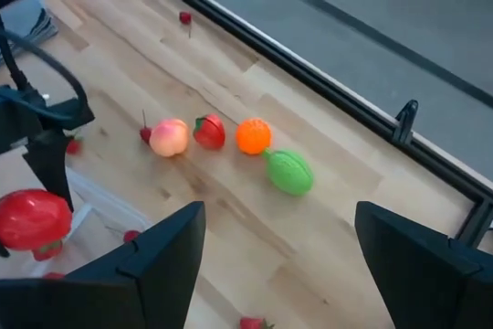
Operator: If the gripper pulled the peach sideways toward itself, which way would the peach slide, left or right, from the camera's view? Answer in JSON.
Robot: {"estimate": "right"}
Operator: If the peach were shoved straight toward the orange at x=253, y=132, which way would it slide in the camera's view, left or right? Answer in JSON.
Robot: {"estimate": "right"}
